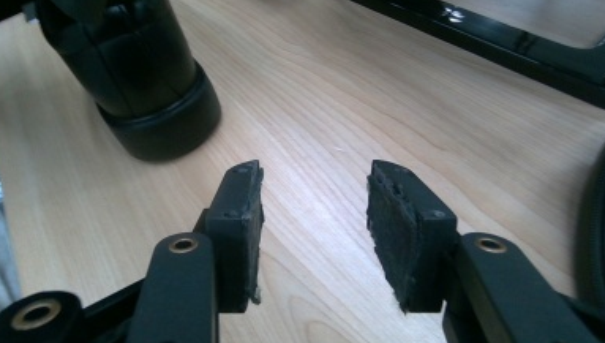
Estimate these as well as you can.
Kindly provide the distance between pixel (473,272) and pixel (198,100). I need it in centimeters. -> about 19.9 centimeters
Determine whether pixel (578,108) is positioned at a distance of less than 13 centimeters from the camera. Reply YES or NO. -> NO
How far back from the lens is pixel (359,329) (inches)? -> about 6.5 inches
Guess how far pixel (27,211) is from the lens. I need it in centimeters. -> about 23.0 centimeters
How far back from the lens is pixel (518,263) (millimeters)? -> about 66 millimeters
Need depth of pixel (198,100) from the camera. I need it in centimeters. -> about 22.4 centimeters
